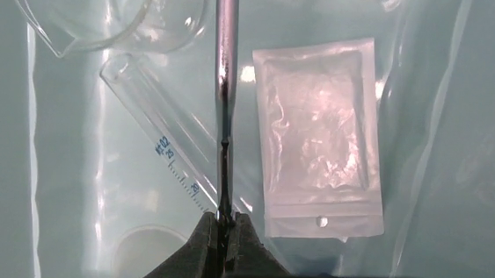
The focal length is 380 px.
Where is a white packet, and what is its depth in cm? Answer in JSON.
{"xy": [322, 149], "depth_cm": 20.2}
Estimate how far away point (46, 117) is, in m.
0.19
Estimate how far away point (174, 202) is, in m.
0.22
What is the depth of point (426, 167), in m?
0.19
